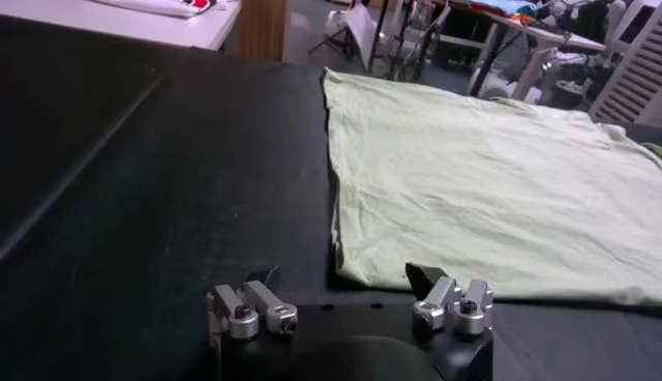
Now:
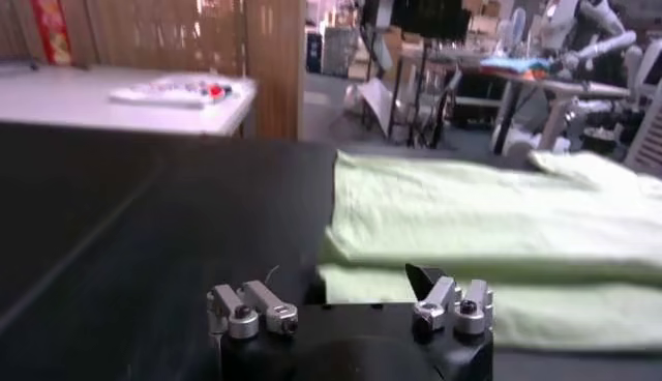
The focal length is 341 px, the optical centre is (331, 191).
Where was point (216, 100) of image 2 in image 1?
[201, 10]
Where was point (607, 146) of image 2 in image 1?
[574, 100]
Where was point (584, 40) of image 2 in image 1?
out of view
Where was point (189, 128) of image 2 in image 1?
[176, 41]
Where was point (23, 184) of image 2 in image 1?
[18, 81]
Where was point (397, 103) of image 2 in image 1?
[381, 34]
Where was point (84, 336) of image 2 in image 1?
[121, 218]
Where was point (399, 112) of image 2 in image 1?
[382, 44]
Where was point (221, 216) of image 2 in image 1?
[224, 129]
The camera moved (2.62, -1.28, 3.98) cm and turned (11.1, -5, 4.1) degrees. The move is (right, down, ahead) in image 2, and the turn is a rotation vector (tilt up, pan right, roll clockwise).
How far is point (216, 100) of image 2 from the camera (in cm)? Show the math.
Match in image 1: (201, 10)
Lens distortion: small
Corrected for the turn = (201, 10) rotated by (-11.1, 5, -4.1) degrees = (233, 99)
Disparity in x = 233 - 216 = 17 px
Pixels from centre = 233 - 331 = -98 px
Depth = (focal length * move right - pixels from centre * move ahead) / disparity = (341 * 2.62 - (-98) * 3.98) / 17 = (893.42 - (-390.04)) / 17 = 1283.46 / 17 = 75.5 cm
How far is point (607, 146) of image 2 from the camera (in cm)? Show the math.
Match in image 1: (574, 100)
Lens distortion: small
Corrected for the turn = (574, 100) rotated by (-11.1, 5, -4.1) degrees = (606, 146)
Disparity in x = 606 - 607 = -1 px, too small to triangulate
Estimated depth: about 276.1 cm
